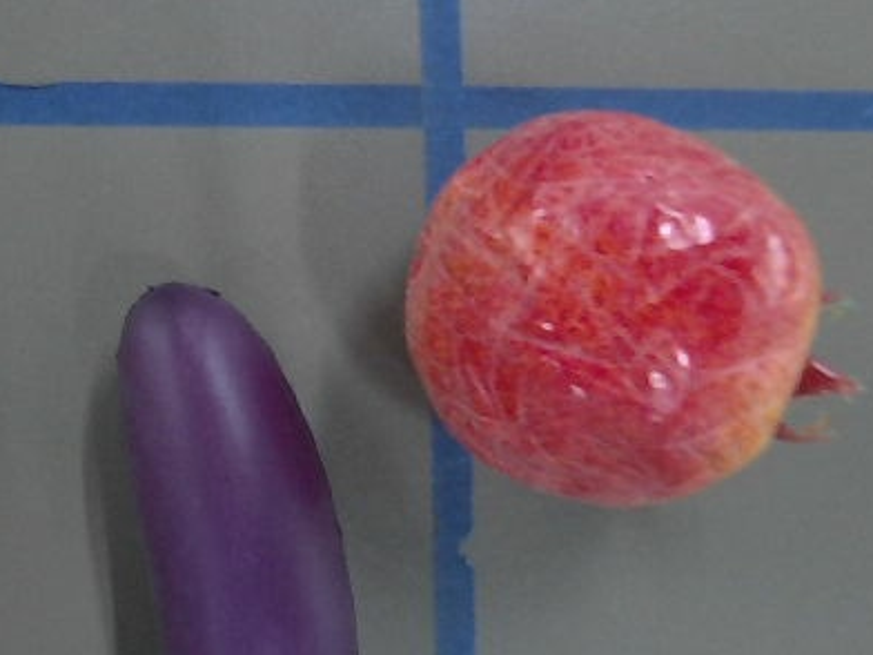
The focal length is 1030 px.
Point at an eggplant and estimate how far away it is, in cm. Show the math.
Position in the image: (230, 475)
Edge pixels: (159, 621), (352, 604)
Apparent span = √((352 − 159)² + (621 − 604)²) = 194 px
Real span ≈ 4.0 cm
Distance from the camera = focal length × real span ÷ apparent span = 1030 × 4.0 ÷ 194 = 21.2 cm
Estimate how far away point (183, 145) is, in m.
0.24
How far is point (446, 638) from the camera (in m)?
0.24
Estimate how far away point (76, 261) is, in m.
0.23
